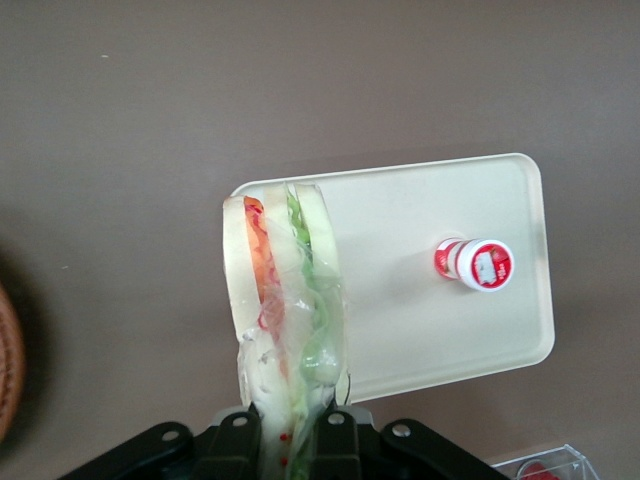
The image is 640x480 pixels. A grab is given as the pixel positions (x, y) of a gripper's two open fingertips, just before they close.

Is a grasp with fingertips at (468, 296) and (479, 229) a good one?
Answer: Yes

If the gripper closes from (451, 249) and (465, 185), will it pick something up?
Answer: No

